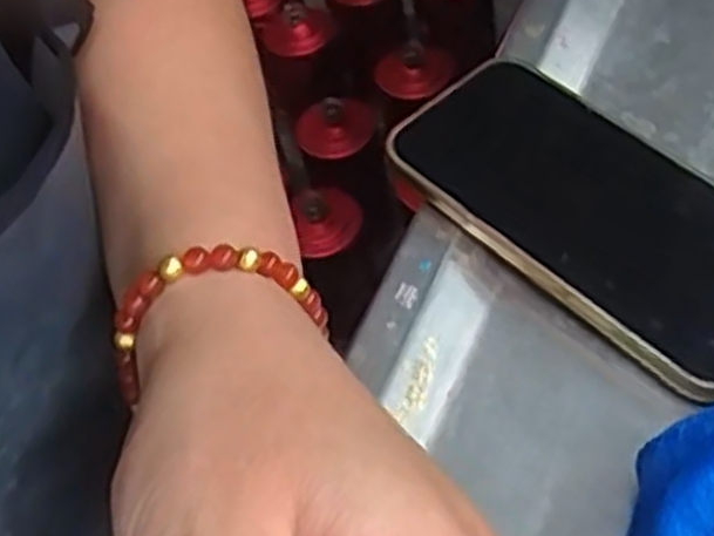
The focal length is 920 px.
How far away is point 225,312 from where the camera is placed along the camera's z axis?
201 millimetres

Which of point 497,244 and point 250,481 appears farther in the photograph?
point 497,244

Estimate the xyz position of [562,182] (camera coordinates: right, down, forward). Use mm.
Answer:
(76, -32, 338)

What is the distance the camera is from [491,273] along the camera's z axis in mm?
342

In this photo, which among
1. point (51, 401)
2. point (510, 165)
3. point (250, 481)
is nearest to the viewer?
point (250, 481)

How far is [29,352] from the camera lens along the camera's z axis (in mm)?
217

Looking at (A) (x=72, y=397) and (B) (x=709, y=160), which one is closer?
(A) (x=72, y=397)

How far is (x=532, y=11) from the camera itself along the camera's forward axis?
0.417 metres

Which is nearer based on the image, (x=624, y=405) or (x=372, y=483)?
(x=372, y=483)

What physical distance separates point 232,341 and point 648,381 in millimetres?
175

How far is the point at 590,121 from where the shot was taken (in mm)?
363

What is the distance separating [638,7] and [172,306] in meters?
0.302

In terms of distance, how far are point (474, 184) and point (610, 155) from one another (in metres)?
0.056

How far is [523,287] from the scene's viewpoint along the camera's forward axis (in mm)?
339

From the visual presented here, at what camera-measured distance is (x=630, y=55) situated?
1.311 feet

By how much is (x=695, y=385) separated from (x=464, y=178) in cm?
10.8

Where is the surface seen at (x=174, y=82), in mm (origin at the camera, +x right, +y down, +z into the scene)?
(-55, -56, 277)

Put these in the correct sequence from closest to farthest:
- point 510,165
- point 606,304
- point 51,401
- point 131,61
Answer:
point 51,401
point 131,61
point 606,304
point 510,165

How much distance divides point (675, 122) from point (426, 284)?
0.131m

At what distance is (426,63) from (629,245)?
69.1 centimetres

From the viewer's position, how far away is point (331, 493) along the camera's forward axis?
0.164 metres

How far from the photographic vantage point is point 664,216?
0.326m

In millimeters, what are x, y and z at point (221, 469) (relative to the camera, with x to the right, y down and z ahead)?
(-24, 36, 166)
